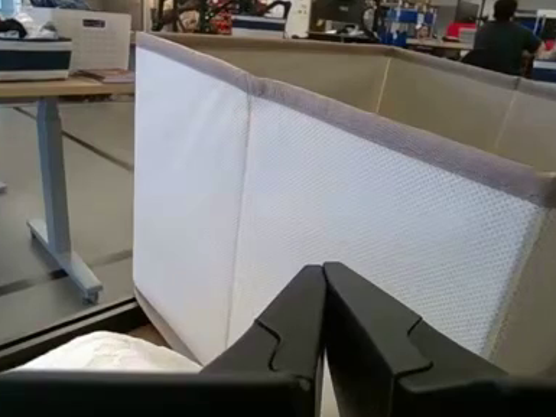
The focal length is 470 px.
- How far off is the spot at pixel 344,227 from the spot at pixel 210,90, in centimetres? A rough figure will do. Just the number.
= 11
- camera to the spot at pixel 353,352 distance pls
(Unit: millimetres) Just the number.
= 81
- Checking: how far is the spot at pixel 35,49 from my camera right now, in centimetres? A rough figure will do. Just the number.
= 141
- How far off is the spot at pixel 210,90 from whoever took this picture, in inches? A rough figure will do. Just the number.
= 10
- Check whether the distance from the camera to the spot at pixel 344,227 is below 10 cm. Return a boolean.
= False
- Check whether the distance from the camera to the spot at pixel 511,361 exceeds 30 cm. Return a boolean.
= False
